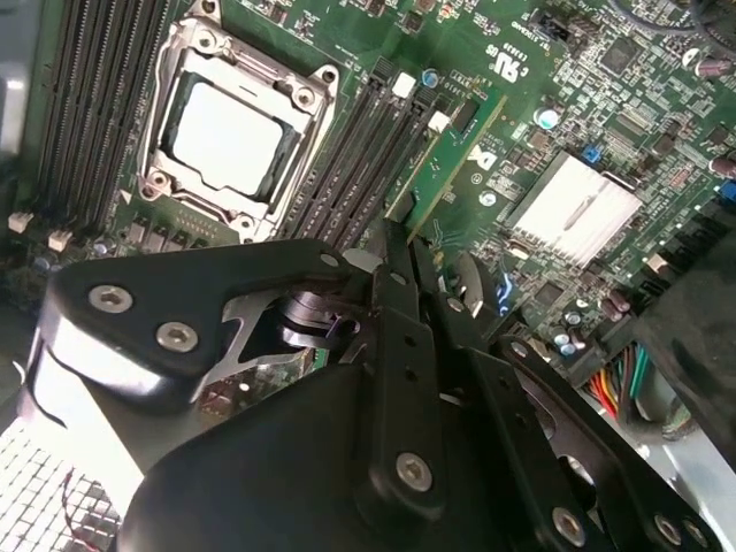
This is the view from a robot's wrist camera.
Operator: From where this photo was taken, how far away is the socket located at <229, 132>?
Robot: Approximately 20.7 centimeters.
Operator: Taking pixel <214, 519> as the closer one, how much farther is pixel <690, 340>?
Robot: Approximately 13.7 centimeters.
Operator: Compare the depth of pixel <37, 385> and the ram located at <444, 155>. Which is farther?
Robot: The ram located at <444, 155>.
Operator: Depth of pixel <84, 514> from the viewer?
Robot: Approximately 39.6 centimeters.
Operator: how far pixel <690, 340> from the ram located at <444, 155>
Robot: Approximately 13.3 centimeters.
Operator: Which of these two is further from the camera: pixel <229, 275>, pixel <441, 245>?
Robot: Pixel <441, 245>.
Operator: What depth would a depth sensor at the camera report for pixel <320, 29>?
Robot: Approximately 19.0 centimeters.
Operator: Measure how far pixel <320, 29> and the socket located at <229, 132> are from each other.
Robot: Approximately 6.0 centimeters.
